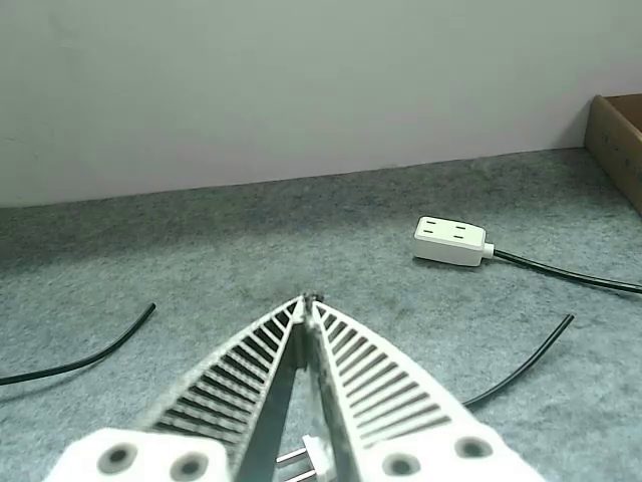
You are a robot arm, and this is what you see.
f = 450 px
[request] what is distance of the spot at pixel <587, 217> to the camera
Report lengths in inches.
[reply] 14.1 inches
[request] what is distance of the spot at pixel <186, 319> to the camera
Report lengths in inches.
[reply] 12.7 inches
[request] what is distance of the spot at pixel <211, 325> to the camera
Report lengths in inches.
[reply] 12.3 inches
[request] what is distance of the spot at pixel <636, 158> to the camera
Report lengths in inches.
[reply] 13.8 inches
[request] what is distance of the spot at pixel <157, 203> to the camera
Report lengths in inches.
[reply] 18.5 inches
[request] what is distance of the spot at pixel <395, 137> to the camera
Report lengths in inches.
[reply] 17.7 inches
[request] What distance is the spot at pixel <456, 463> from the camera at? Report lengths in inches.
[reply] 2.8 inches
